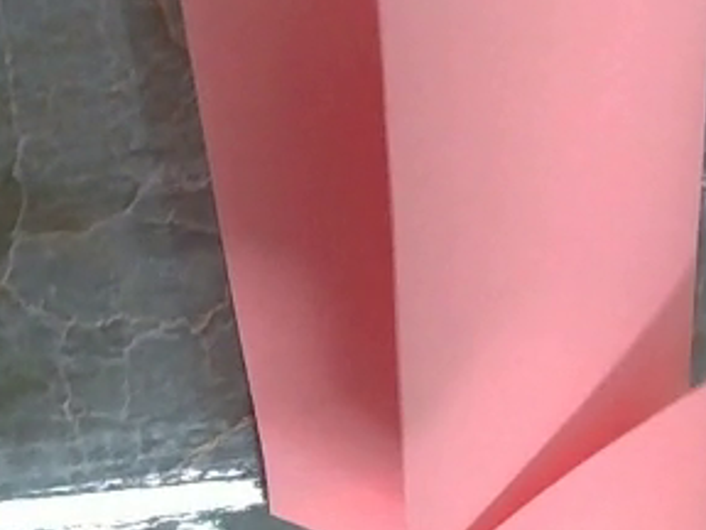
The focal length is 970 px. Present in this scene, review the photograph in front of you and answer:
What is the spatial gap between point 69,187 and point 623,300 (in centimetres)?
10.1

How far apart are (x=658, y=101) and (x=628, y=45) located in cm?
1.4

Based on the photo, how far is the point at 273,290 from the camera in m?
0.128

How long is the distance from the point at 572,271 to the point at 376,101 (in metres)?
0.049

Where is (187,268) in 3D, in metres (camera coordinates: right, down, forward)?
(-0.020, 0.000, 0.119)

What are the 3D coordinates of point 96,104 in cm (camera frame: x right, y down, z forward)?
(-2.9, -1.8, 10.7)

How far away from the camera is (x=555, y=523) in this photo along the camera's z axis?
174 mm

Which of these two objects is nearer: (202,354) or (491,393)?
(202,354)

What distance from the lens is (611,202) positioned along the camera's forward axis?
0.526 feet

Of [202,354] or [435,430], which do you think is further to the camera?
[435,430]

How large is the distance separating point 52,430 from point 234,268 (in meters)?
0.030

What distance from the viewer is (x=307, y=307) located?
132 mm

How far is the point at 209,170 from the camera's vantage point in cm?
11.8

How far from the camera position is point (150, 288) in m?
0.117

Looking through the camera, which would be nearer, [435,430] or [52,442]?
[52,442]

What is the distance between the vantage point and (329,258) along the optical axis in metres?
0.132

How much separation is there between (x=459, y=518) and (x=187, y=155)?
0.080 meters

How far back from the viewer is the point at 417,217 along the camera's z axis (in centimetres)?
13.7

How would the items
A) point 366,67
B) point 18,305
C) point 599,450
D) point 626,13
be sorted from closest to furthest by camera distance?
point 18,305 → point 366,67 → point 626,13 → point 599,450

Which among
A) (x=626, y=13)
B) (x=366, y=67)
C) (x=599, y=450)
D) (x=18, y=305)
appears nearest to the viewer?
(x=18, y=305)

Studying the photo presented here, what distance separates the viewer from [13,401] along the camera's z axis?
11.0 cm

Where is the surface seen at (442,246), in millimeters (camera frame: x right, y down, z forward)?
(13, -3, 141)

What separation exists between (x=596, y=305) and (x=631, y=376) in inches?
0.80
